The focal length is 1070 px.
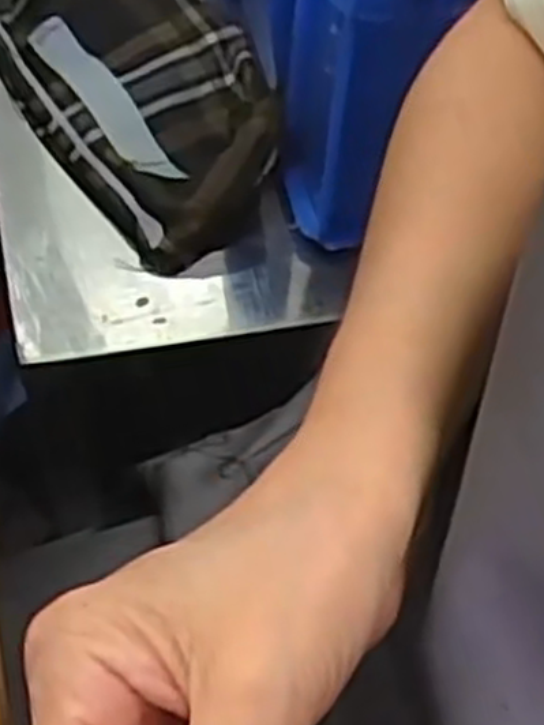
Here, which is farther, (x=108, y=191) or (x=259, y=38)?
(x=259, y=38)

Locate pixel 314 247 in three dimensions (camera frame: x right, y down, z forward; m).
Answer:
(0.024, -0.066, 0.610)

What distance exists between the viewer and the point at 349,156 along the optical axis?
1.887 ft

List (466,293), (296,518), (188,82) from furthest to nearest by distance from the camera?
(188,82)
(466,293)
(296,518)

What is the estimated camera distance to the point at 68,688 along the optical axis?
0.679 ft

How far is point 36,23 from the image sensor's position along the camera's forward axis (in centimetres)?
68.2

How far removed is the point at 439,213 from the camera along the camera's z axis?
303 mm

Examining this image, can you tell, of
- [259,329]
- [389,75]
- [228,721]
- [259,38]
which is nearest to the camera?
[228,721]

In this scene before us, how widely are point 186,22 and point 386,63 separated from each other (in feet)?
0.63

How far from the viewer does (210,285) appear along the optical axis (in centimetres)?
59.4

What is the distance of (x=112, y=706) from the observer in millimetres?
207

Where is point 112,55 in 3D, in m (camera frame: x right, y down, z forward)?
(-0.095, -0.183, 0.646)

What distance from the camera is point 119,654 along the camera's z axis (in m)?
0.21

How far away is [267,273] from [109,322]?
94mm

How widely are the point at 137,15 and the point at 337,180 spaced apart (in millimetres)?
186

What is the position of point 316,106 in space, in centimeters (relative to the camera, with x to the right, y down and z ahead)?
(2.5, -13.9, 58.3)

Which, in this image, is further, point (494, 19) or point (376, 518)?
point (494, 19)

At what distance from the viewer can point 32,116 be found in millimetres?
658

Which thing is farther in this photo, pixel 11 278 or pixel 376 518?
pixel 11 278

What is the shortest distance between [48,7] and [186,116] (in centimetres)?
12.6

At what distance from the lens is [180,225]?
593 millimetres

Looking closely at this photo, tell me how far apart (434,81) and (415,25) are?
166 mm

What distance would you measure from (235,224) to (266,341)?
7.5 centimetres
